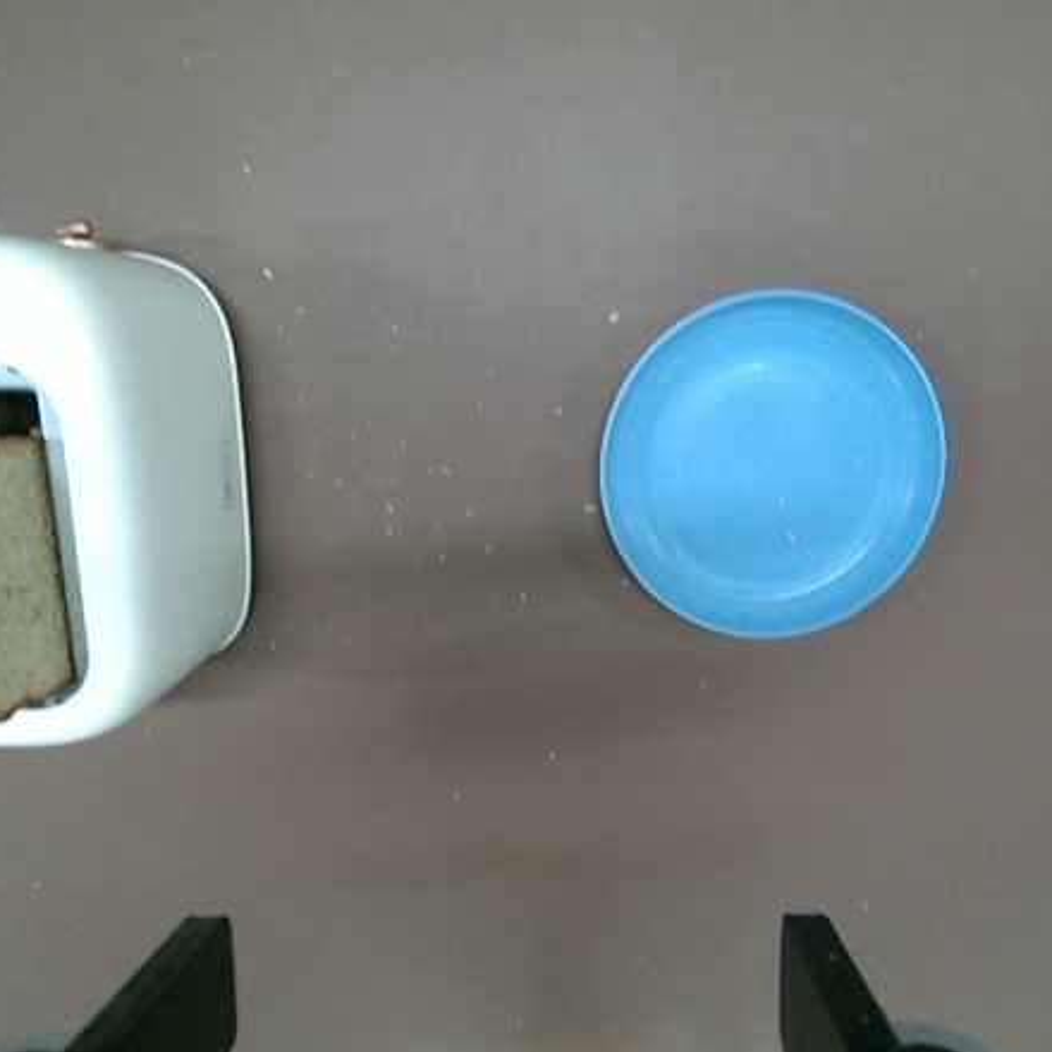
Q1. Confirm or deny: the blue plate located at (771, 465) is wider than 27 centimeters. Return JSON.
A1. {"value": false}

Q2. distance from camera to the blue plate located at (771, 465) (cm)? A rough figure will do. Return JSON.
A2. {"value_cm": 55}

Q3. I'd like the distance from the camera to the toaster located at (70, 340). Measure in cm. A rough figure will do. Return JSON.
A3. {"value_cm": 37}

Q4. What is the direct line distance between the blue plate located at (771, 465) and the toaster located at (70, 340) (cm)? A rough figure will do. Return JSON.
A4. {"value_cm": 37}

